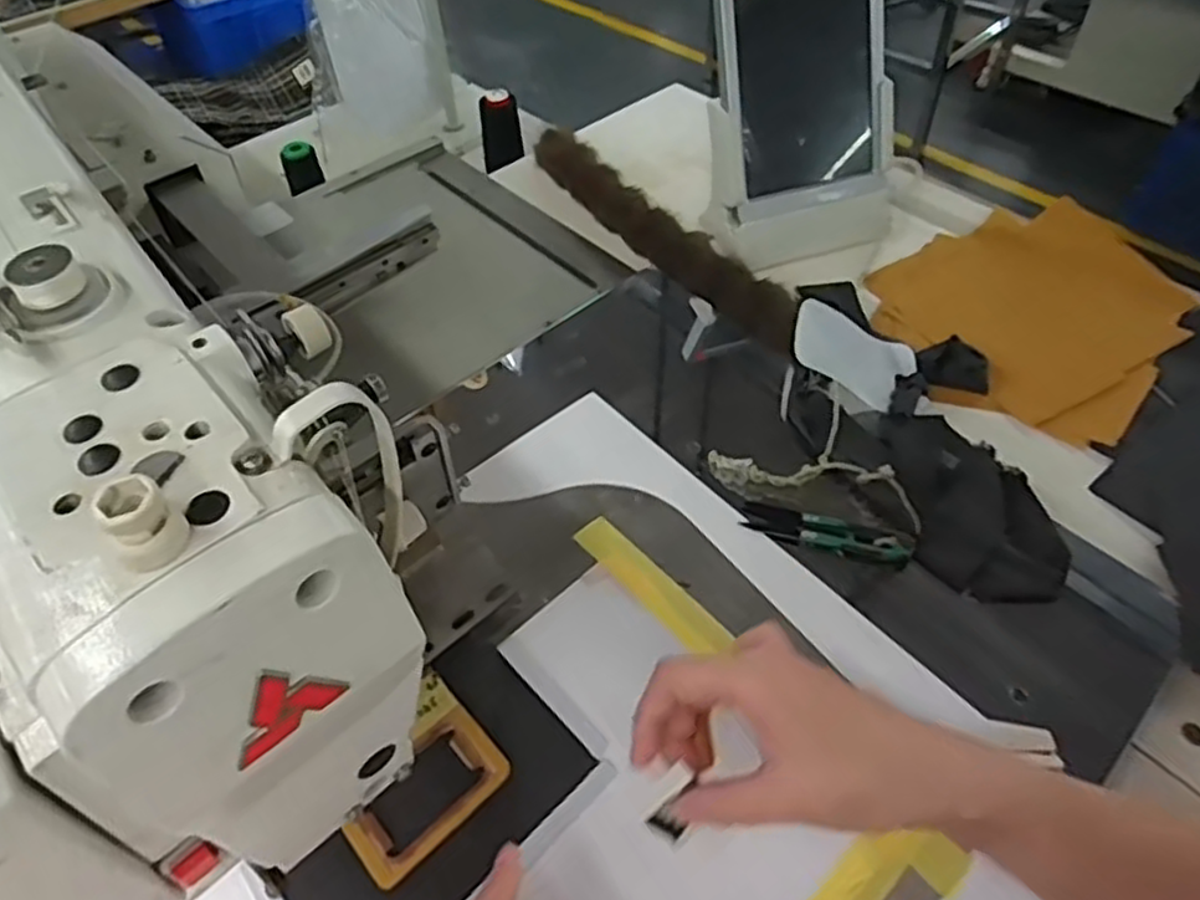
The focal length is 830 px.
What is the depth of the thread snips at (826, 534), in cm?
52.6
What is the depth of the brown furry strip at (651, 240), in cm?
75.6
